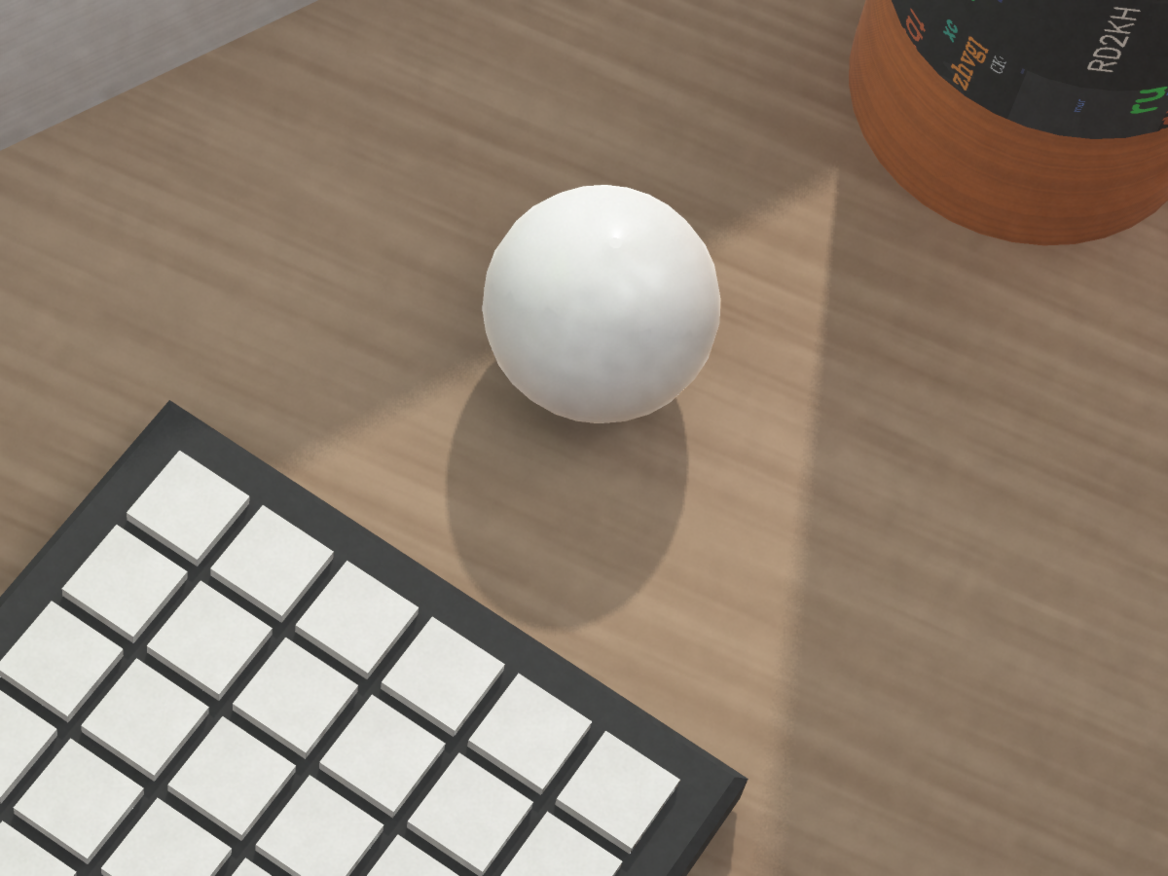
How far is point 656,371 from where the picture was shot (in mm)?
581

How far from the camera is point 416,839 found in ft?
1.810

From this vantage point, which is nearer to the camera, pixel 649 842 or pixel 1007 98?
pixel 649 842

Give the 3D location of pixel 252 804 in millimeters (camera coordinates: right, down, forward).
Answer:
(-58, 64, 548)

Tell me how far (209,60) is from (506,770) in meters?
0.171

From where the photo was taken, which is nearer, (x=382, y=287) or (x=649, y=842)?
(x=649, y=842)

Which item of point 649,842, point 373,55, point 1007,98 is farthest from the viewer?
point 373,55

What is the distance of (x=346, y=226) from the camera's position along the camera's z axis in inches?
24.60

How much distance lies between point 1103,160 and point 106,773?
0.227 m

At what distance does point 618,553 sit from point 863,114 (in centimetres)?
11.3

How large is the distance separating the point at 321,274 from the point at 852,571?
12.0 cm

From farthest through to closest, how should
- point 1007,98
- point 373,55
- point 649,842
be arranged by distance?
1. point 373,55
2. point 1007,98
3. point 649,842

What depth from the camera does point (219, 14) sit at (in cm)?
63.1

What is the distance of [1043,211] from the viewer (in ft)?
2.065

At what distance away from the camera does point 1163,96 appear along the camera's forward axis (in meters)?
0.596

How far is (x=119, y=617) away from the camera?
56.2 cm

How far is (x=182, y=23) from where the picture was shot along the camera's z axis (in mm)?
626

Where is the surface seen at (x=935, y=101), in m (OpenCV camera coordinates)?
(0.069, -0.066, 0.615)

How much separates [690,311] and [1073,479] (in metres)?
0.090

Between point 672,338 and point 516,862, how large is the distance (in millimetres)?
102

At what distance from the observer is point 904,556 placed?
60.4 cm

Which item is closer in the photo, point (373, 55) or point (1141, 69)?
point (1141, 69)

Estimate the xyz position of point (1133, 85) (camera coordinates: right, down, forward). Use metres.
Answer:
(0.104, -0.067, 0.590)
